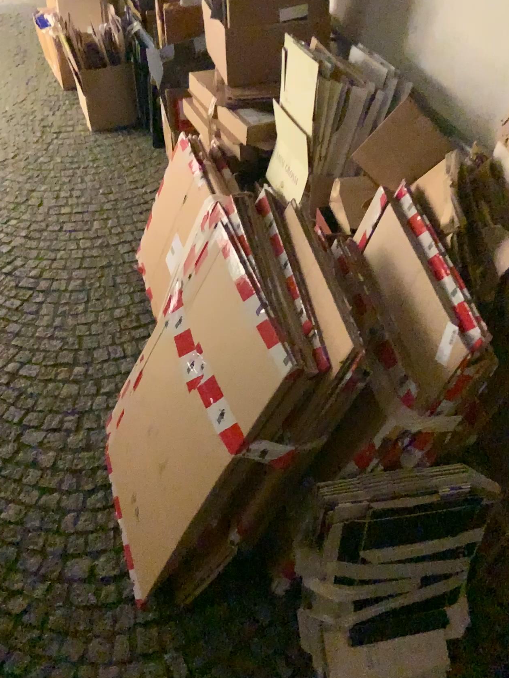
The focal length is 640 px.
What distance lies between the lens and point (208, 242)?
1.60 meters

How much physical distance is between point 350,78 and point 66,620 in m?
1.67

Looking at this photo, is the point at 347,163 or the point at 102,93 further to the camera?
the point at 102,93

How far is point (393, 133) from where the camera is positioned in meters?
1.54

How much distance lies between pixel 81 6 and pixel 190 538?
11.2ft

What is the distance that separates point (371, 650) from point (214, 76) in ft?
6.67

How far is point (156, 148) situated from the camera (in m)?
3.47

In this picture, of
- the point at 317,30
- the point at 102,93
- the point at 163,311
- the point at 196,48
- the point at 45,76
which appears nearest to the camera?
the point at 163,311

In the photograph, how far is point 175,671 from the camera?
1570 millimetres

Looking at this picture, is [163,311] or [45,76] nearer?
[163,311]

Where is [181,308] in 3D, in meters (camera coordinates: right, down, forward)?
(-0.19, -0.08, 1.65)

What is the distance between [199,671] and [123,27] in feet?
10.9

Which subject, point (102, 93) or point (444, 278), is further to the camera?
point (102, 93)

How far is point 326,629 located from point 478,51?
1.54 meters

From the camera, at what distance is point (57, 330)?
2.40 m

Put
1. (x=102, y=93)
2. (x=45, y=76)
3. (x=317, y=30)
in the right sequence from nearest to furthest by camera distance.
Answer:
(x=317, y=30) < (x=102, y=93) < (x=45, y=76)

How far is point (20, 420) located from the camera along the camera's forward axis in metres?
2.11

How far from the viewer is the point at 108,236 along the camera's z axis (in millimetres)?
2866

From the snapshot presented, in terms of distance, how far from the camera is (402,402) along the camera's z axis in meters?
1.30

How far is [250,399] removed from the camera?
134cm

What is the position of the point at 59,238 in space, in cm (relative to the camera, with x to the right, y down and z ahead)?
(-86, -44, 283)

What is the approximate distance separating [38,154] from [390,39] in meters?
2.04

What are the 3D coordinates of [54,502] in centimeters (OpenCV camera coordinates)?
(-58, 48, 190)
